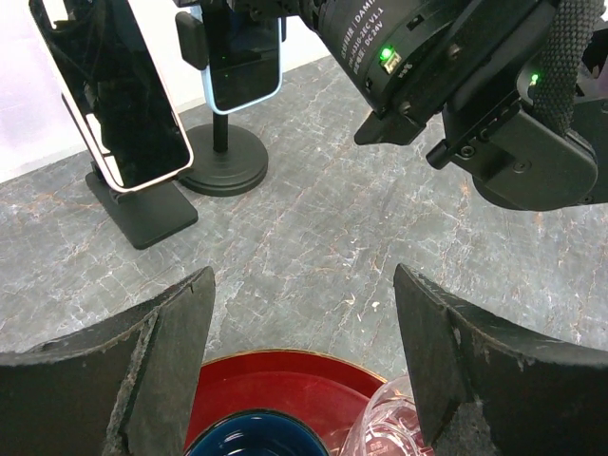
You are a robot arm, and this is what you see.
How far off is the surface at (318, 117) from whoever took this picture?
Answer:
53.7 centimeters
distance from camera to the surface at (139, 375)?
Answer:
8.1 centimeters
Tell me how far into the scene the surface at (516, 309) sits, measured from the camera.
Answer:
38.8 centimeters
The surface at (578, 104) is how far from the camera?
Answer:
13.9 centimeters
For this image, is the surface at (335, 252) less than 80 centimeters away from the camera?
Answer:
yes
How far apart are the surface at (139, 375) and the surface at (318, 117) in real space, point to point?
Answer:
49.7 centimeters
